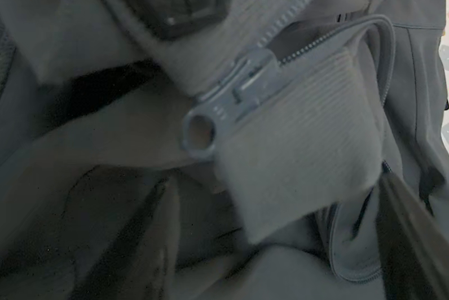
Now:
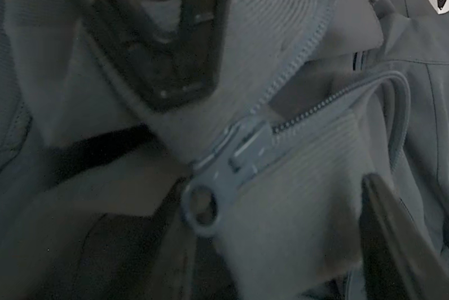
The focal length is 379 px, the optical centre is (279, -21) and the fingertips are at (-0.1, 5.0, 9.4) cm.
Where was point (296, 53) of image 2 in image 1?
out of view
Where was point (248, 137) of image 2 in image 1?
[255, 71]
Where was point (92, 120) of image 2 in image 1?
[90, 53]
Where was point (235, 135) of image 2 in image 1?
[241, 69]
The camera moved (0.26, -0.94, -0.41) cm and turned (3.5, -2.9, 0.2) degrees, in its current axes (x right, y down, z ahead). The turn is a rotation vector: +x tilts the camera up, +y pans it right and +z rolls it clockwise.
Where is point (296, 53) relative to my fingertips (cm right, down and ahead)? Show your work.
Match in image 1: out of view, so can't triangulate
Depth by eye ~ 9.9 cm
Right of the camera = (x - centre x) * depth / focal length = (296 - 279) * 9.9 / 379 = 0.4 cm
Down from the camera = (y - centre y) * depth / focal length = (53 - (-21)) * 9.9 / 379 = 1.9 cm
Offset = (right, down, depth) - fingertips = (0.4, 1.9, 9.9) - (-0.1, 5.0, 9.4) = (0.5, -3.1, 0.5) cm
Would the fingertips close on that exact spot? no
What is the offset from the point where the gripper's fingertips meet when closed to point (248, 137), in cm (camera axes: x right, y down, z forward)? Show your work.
Match in image 1: (255, 71)
Lens distortion: small, but non-square pixels can throw off triangulation
Depth by eye ~ 9.1 cm
Right of the camera ~ -0.7 cm
Down from the camera ~ 3.5 cm
Offset = (right, down, depth) - fingertips = (-0.7, 3.5, 9.1) - (-0.1, 5.0, 9.4) = (-0.6, -1.5, -0.3) cm
Would the fingertips close on that exact spot? maybe
